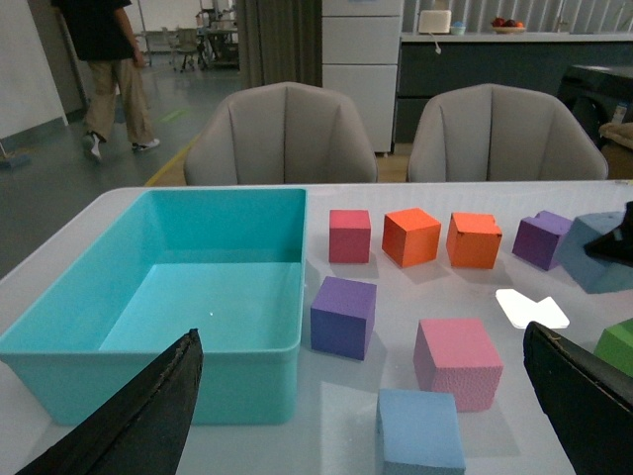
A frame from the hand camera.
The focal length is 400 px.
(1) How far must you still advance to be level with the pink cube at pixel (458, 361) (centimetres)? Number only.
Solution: 16.5
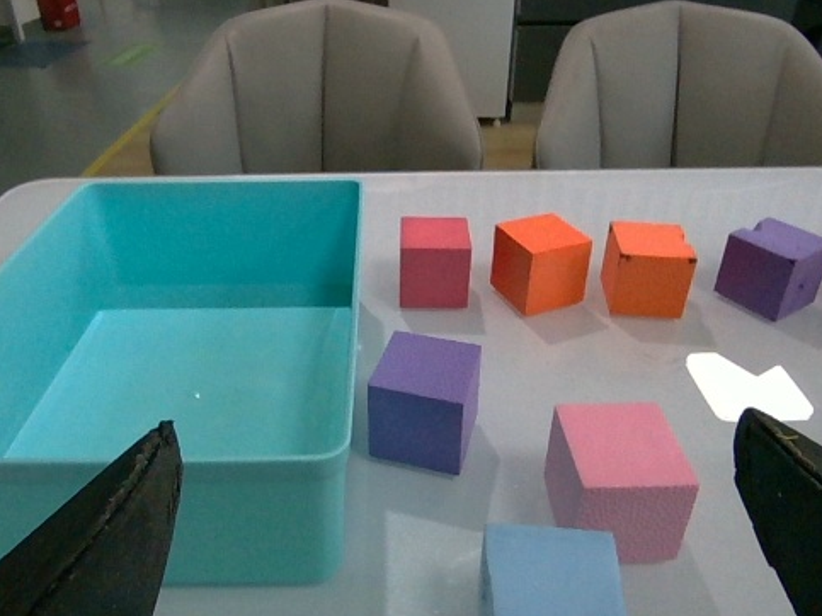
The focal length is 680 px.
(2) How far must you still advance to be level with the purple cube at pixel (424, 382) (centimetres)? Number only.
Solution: 24.1
